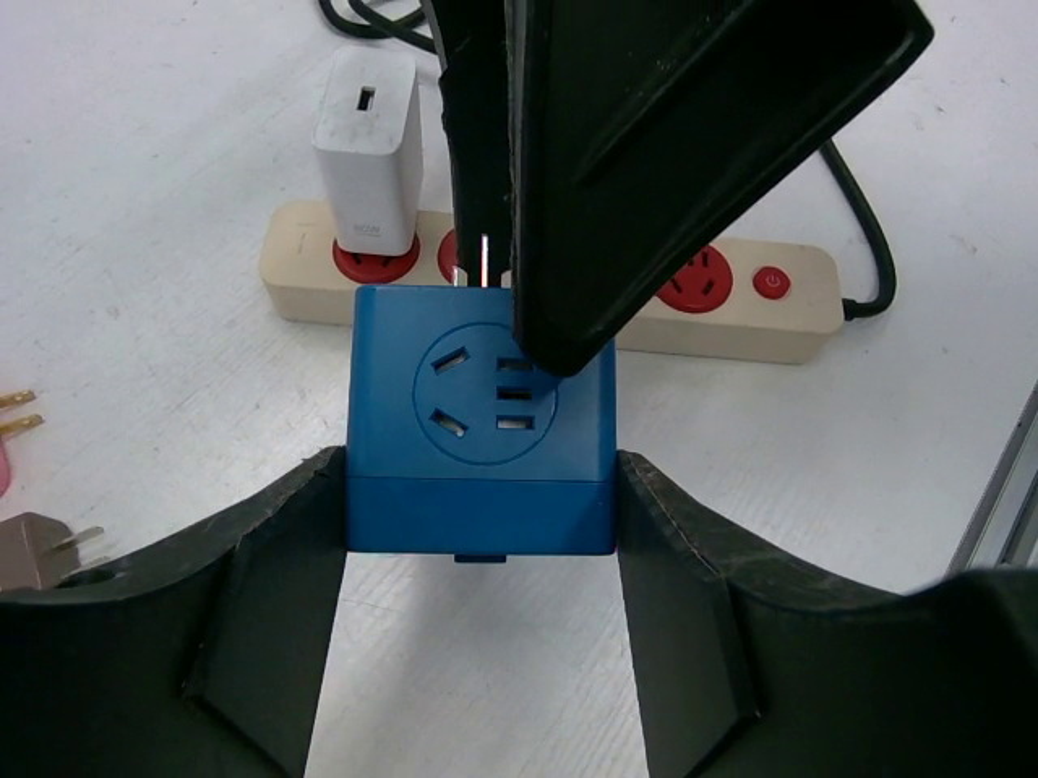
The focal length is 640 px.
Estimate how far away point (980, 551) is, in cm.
26.1
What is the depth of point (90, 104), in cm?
33.5
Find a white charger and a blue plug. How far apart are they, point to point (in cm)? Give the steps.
White charger: at (368, 117), depth ≈ 22.2 cm
Blue plug: at (480, 454), depth ≈ 13.4 cm
Gap in the image plane ≈ 11.8 cm
Depth gap = 22.2 - 13.4 = 8.8 cm
Distance = √(gap in the image plane² + depth gap²) = √(11.8² + 8.8²) = 14.7 cm
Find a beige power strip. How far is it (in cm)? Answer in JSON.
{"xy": [772, 292], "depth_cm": 27.0}
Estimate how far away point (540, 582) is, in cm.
24.8
